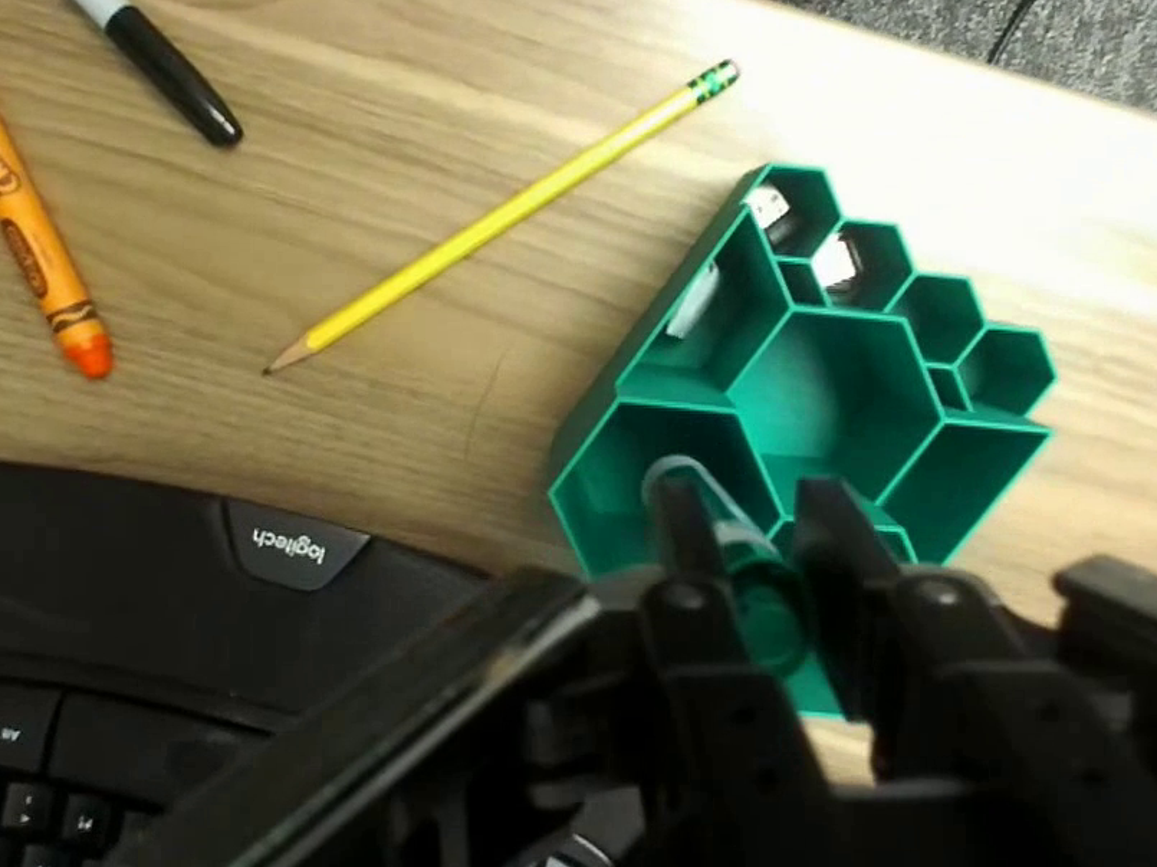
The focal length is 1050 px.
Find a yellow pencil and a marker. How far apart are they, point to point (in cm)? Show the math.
Yellow pencil: at (725, 74), depth ≈ 33.8 cm
Marker: at (207, 120), depth ≈ 33.6 cm
Offset in the image plane ≈ 16.6 cm
Depth offset = 33.8 - 33.6 = 0.2 cm
Total distance = sqrt(offset in the image plane^2 + depth offset^2) = sqrt(16.6^2 + 0.2^2) = 16.6 cm
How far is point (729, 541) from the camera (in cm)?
15.2
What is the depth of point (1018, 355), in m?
0.330
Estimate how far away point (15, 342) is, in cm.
36.3
